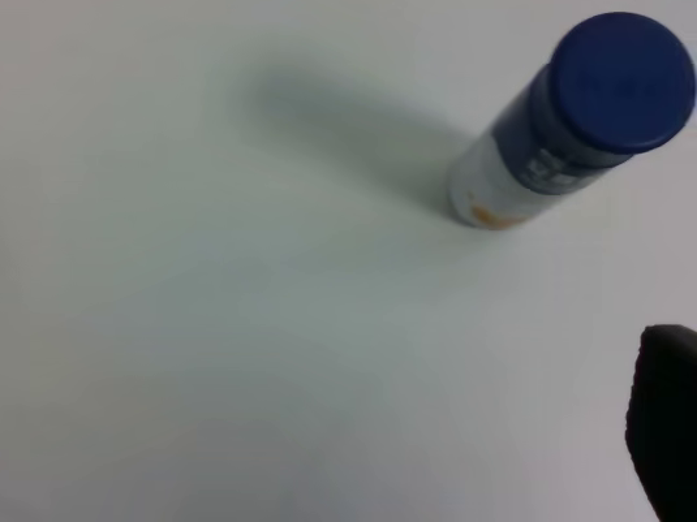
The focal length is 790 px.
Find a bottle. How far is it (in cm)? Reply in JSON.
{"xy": [611, 98], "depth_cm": 26.4}
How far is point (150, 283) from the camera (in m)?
0.42
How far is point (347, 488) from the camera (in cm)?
40.2
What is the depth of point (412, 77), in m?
0.45
